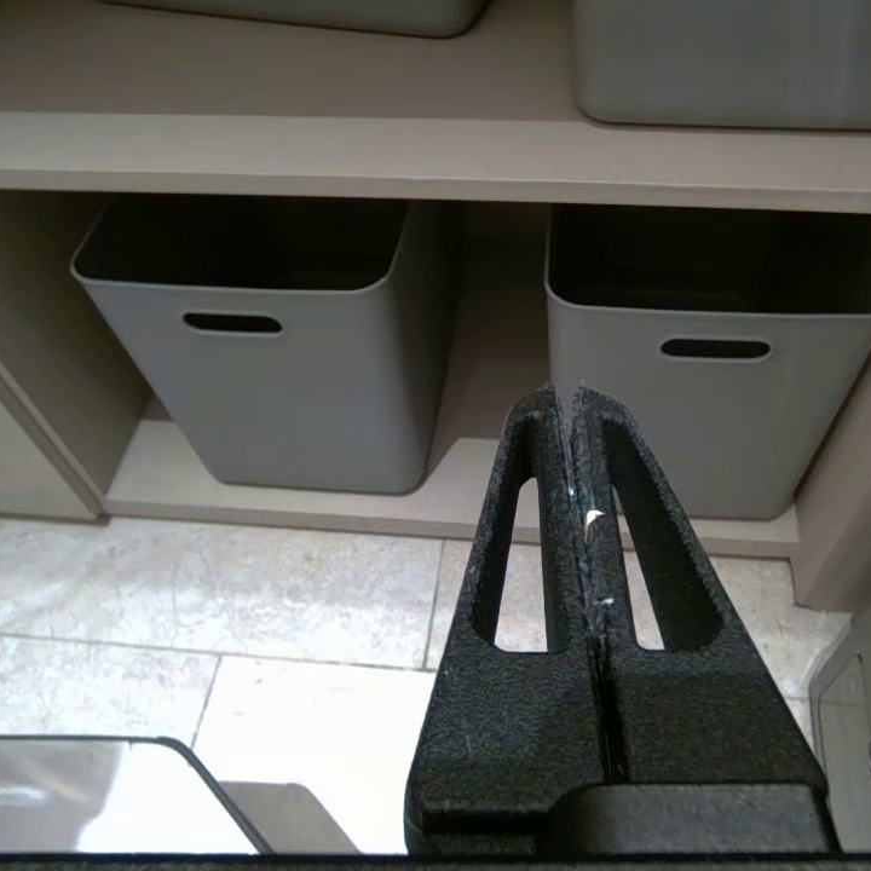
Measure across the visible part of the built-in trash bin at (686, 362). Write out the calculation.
Physical size ≈ 23.0 cm
Endpoints: (550, 357), (860, 369)
Size in pixels = sqrt((860 - 550)^2 + (369 - 357)^2) = 310 px
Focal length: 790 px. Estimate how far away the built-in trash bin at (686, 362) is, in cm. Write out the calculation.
Depth = focal length * physical size / size in pixels = 790 * 23.0 / 310 = 58.6 cm
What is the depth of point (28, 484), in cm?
78.1
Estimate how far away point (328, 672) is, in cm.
74.3
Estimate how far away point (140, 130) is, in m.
0.525
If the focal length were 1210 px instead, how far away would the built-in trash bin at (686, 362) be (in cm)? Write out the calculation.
Depth = focal length * physical size / size in pixels = 1210 * 23.0 / 310 = 89.8 cm
